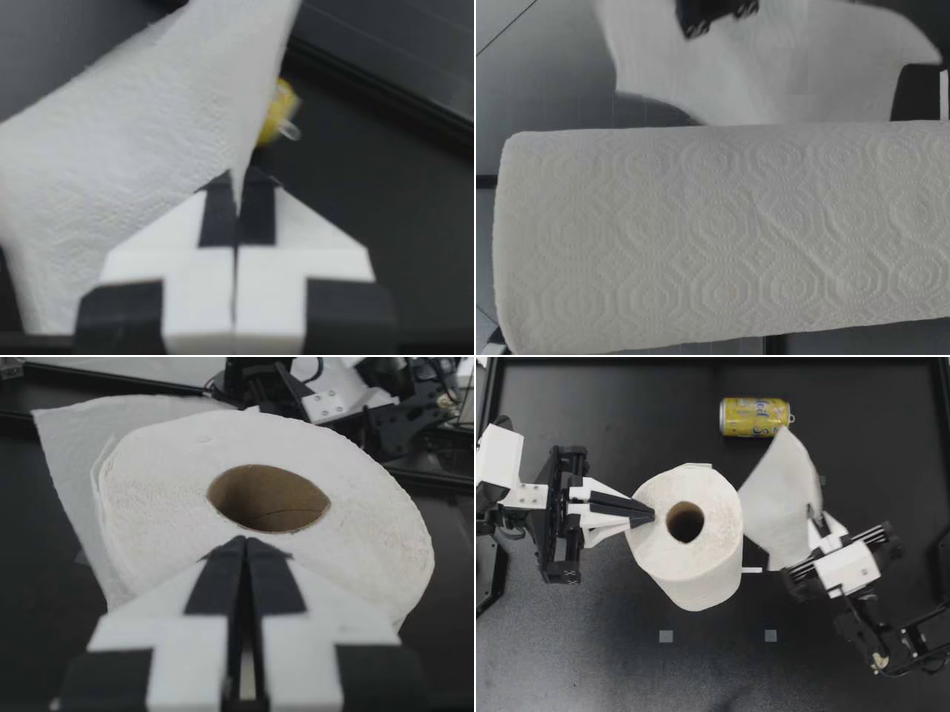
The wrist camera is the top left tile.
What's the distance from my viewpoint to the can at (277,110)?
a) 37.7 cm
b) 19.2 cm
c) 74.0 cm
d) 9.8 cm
a

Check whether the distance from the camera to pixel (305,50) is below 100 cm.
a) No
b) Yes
b

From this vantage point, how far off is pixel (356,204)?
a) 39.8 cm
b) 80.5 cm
a

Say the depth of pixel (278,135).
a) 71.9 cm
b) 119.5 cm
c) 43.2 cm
c

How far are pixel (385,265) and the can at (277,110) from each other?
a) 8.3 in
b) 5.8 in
b

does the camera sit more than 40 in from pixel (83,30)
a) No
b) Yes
a

